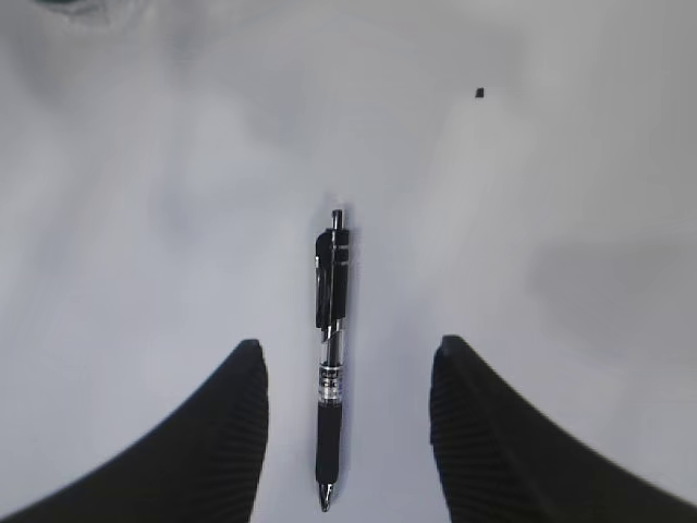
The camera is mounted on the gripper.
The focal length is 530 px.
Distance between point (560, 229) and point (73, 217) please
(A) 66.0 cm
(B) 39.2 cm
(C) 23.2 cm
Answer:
C
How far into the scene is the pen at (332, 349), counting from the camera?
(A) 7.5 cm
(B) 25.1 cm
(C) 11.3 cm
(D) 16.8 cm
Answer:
B
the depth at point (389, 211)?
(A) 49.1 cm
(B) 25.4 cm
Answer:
B
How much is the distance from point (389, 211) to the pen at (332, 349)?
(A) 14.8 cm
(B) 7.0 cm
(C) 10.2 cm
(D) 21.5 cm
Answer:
B
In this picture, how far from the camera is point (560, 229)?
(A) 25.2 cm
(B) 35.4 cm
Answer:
A
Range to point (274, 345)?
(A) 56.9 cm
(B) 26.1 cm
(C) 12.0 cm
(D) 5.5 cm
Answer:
B
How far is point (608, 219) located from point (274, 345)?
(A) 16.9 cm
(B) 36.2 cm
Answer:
A
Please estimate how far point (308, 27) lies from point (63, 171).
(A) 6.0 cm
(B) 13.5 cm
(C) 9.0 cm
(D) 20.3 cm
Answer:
B
